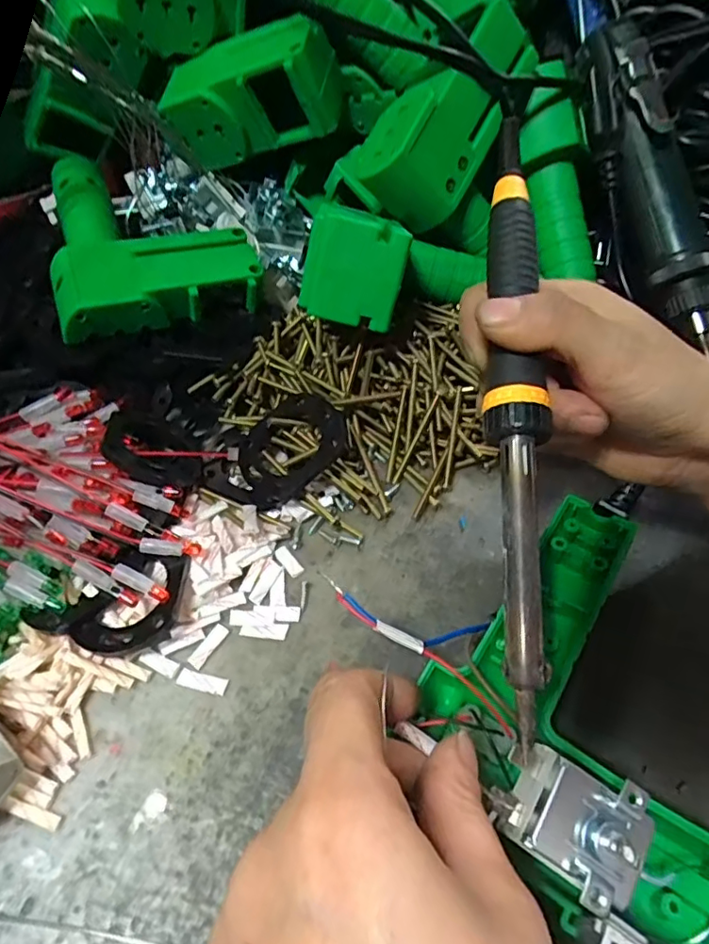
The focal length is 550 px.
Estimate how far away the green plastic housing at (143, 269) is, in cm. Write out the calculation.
Edge pixels: (49, 268), (263, 268)
True span parallel to the image plane ≈ 13.5 cm
Span in pixels = 263 - 49 = 214 px
Distance from the camera = focal length × true span / span in pixels = 550 × 13.5 / 214 = 34.7 cm
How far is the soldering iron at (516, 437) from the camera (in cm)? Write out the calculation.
Edge pixels: (516, 115), (516, 706)
True span parallel to the image plane ≈ 22.3 cm
Span in pixels = 706 - 115 = 591 px
Distance from the camera = focal length × true span / span in pixels = 550 × 22.3 / 591 = 20.8 cm
